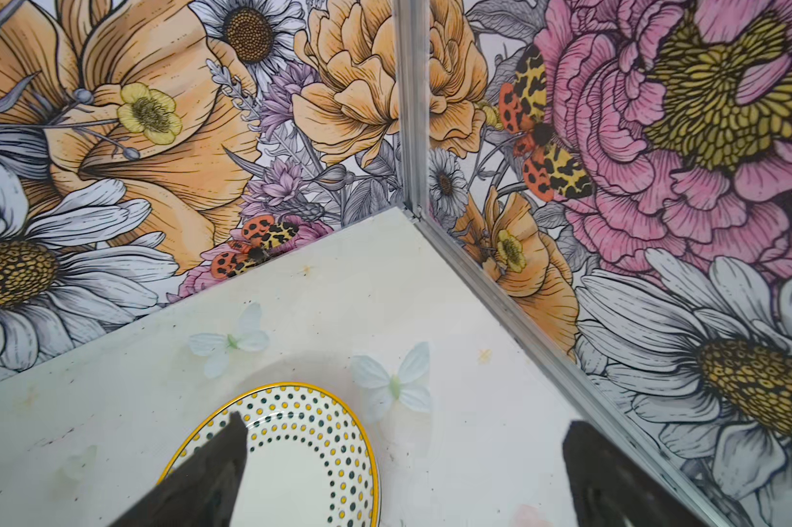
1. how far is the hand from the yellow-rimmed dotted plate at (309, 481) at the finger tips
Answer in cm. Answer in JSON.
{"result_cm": 30.5}
